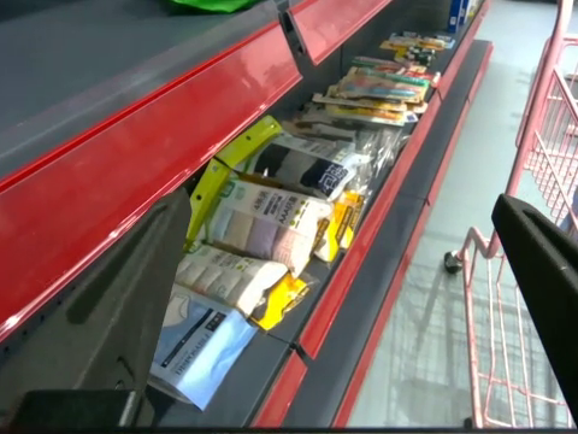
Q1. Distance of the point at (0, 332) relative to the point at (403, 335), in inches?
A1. Approx. 42.7 inches.

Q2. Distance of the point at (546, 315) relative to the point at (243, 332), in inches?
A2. Approx. 18.8 inches.

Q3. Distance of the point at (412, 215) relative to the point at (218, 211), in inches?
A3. Approx. 30.5 inches.

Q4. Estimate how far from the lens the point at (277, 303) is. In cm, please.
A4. Approx. 59.0 centimeters.

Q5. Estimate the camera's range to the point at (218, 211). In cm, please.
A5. Approx. 68.8 centimeters.

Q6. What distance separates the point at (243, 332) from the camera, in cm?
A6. Approx. 53.9 centimeters.

